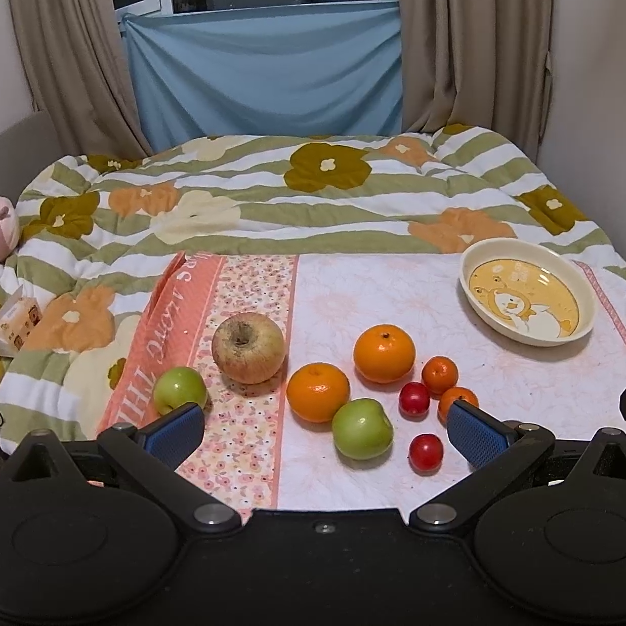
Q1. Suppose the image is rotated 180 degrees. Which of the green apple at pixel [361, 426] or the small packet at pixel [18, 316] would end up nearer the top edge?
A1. the green apple

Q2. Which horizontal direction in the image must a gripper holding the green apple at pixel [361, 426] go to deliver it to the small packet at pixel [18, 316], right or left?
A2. left

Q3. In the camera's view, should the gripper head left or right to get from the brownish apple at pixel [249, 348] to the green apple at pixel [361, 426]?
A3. right

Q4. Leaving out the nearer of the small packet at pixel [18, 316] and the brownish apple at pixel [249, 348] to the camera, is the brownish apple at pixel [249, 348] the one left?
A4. no

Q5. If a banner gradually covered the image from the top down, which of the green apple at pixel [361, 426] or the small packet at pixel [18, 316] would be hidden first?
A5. the small packet

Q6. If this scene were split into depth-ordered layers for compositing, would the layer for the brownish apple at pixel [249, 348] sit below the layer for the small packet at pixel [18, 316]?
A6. no

